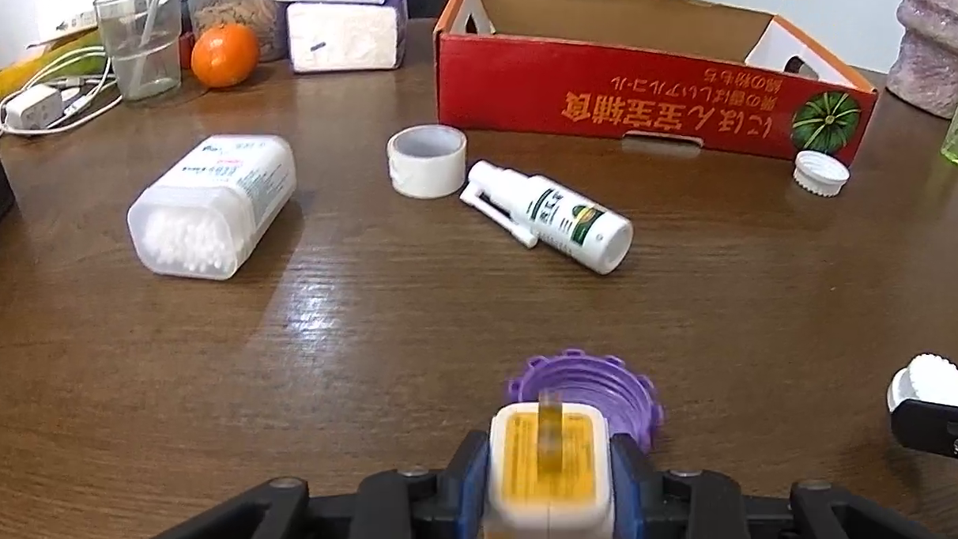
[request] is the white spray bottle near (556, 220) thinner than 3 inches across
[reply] Yes
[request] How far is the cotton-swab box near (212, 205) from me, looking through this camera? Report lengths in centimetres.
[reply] It's about 23.8 centimetres away.
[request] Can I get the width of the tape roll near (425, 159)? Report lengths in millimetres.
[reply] Somewhere near 44 millimetres.
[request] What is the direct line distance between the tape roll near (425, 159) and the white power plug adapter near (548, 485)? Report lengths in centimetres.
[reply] Straight line: 22.7 centimetres.
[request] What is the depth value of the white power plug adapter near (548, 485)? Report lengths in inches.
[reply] About 5.1 inches from the camera.
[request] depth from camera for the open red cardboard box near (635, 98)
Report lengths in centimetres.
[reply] About 38.1 centimetres.
